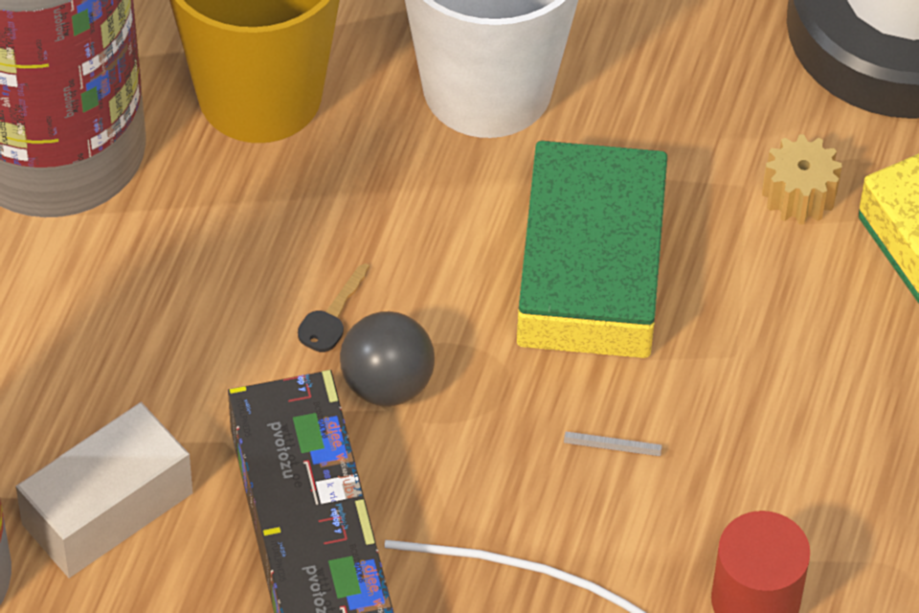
Estimate how far from the lens the sponge @ (593, 249) is. Roughly is fine. Don't use digits. Answer: one hundred sixty-four centimetres
What's the z-distance of the block @ (104, 489) from the camera? Roughly is fine. Don't use digits. Answer: one hundred fifty-six centimetres
What's the depth of the gear @ (801, 179) in this frame? Roughly is fine. Don't use digits. Answer: one hundred sixty-seven centimetres
Check whether the distance from the camera to the spot at (266, 280) is below 80 centimetres. (yes/no) Answer: no
Can you tell how far the spot at (761, 556) is from the camera? Roughly is fine. Don't use digits. Answer: one hundred fifty-four centimetres
